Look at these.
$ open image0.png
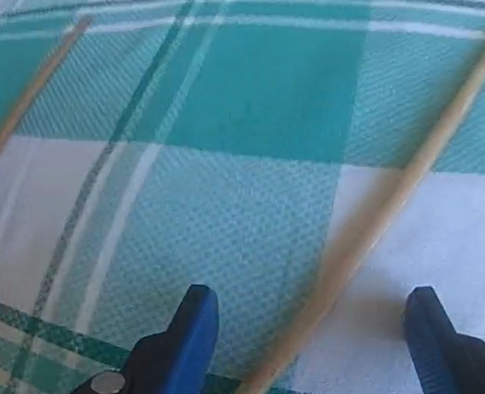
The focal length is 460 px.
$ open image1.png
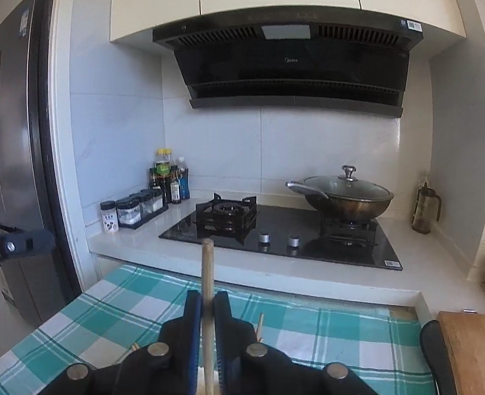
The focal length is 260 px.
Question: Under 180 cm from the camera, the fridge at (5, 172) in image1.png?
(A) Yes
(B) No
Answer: (A) Yes

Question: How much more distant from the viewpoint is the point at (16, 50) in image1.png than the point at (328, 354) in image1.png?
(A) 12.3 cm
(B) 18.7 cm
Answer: (B) 18.7 cm

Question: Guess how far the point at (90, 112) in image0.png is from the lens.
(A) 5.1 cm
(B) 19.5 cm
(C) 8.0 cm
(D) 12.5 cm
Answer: (B) 19.5 cm

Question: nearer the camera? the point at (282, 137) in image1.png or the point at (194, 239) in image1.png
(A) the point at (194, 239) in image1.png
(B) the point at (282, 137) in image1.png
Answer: (A) the point at (194, 239) in image1.png

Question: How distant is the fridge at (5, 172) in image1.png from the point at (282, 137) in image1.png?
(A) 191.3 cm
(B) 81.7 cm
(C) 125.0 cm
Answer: (C) 125.0 cm

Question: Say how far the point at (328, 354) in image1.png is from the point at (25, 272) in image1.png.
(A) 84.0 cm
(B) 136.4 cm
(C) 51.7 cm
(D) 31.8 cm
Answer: (B) 136.4 cm

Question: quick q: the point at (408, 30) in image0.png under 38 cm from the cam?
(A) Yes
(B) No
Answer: (A) Yes

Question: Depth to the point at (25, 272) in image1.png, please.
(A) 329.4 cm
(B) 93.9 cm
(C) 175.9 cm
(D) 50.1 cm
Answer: (B) 93.9 cm

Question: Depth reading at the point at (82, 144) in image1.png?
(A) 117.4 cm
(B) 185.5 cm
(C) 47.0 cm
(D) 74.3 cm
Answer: (D) 74.3 cm

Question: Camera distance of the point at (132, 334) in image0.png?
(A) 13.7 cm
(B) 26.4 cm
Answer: (A) 13.7 cm

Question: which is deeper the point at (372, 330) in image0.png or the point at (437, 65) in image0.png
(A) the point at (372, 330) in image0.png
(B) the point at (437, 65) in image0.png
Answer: (B) the point at (437, 65) in image0.png

